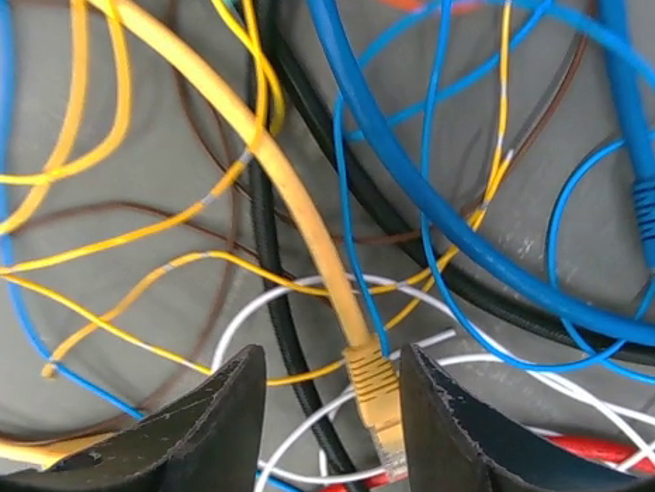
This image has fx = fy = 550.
Report the depth value at point x=471, y=80.
0.144m
For this image, determine the depth of point x=194, y=184.
0.161m
Range to point x=613, y=115?
0.144m
I'd like the distance from the camera to point x=600, y=342.
0.153m
